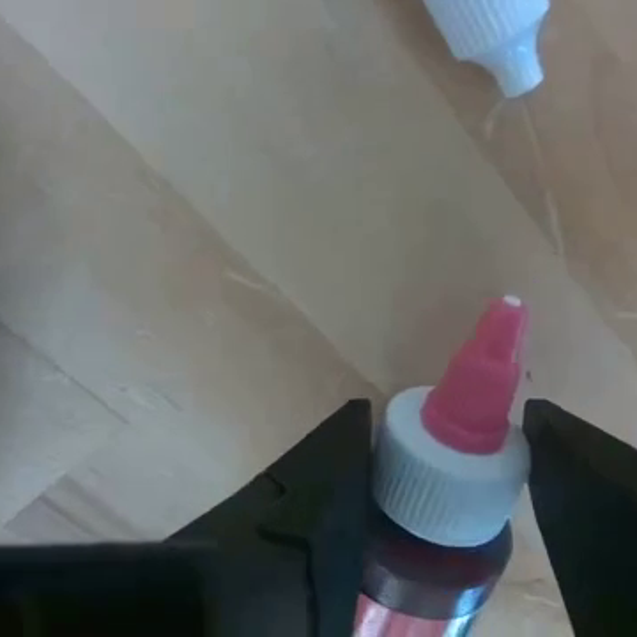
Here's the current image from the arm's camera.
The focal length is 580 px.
How close are the fingertips to the pink-tipped bottle, distance-wise?
~16 mm
The gripper should point straight at the pink nozzle. How far must it move in each in-plane direction?
2 mm right / 11 mm up
please estimate depth for the pink nozzle
~93 mm
